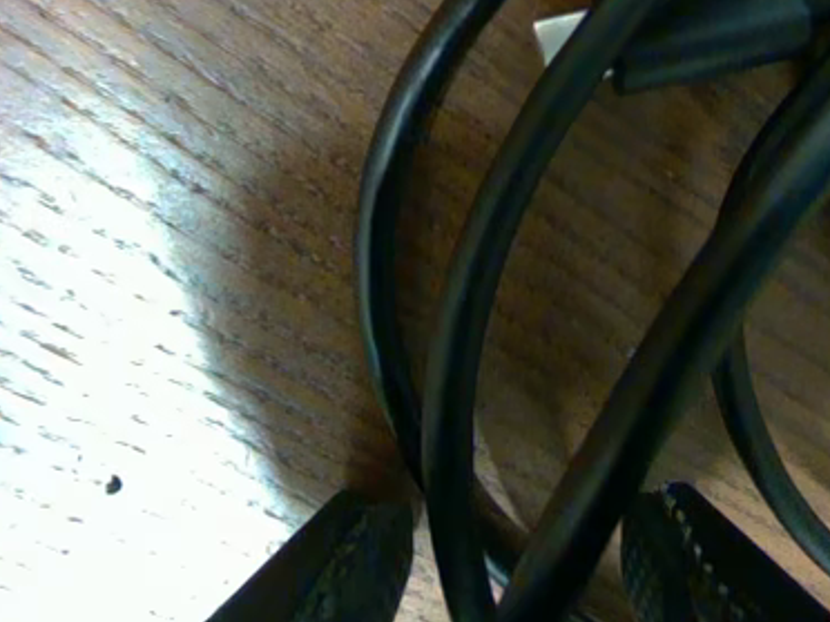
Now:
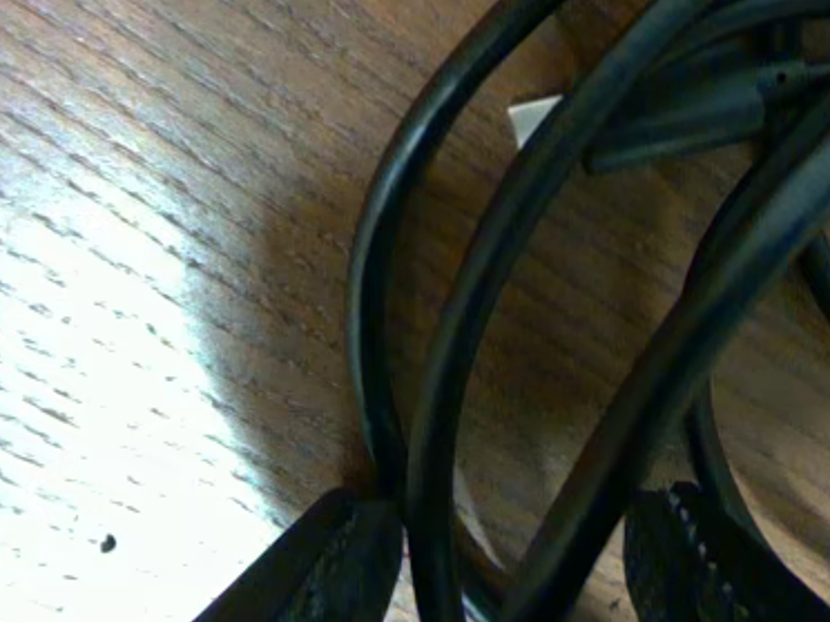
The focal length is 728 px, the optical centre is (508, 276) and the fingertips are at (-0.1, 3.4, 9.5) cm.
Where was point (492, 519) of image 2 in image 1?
[512, 461]
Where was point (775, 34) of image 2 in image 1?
out of view
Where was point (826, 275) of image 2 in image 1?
out of view
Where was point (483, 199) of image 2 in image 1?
[505, 121]
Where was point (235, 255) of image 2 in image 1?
[241, 179]
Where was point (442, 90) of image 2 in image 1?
[464, 1]
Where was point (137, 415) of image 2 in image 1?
[141, 352]
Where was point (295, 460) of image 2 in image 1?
[306, 398]
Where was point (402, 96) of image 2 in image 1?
[420, 8]
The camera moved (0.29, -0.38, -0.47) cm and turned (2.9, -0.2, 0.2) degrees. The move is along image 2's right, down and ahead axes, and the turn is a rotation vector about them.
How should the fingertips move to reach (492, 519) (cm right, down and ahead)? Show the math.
In image 1: (512, 461)
Lens distortion: small
Corrected for the turn = (512, 461) rotated by (-2.9, 0.2, -0.2) degrees = (515, 501)
Disparity in x = 515 - 492 = 23 px
Pixels from centre = 515 - 508 = 7 px
Depth = (focal length * move right - pixels from centre * move ahead) / disparity = (728 * 0.29 - 7 * (-0.47)) / 23 = (211.12 - (-3.29)) / 23 = 214.41 / 23 = 9.3 cm
Right of the camera = (x - centre x) * depth / focal length = (492 - 508) * 9.3 / 728 = -0.2 cm
Down from the camera = (y - centre y) * depth / focal length = (519 - 276) * 9.3 / 728 = 3.1 cm
Offset = (right, down, depth) - fingertips = (-0.2, 3.1, 9.3) - (-0.1, 3.4, 9.5) = (-0.1, -0.3, -0.2) cm
Would closing now pinch that exact spot? yes
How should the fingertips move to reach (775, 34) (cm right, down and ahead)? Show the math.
In image 1: out of view, so can't triangulate
Estimated depth ≈ 8.4 cm
Right of the camera = (x - centre x) * depth / focal length = (775 - 508) * 8.4 / 728 = 3.1 cm
Down from the camera = (y - centre y) * depth / focal length = (34 - 276) * 8.4 / 728 = -2.8 cm
Offset = (right, down, depth) - fingertips = (3.1, -2.8, 8.4) - (-0.1, 3.4, 9.5) = (3.2, -6.2, -1.1) cm
Would closing now pinch that exact spot? no
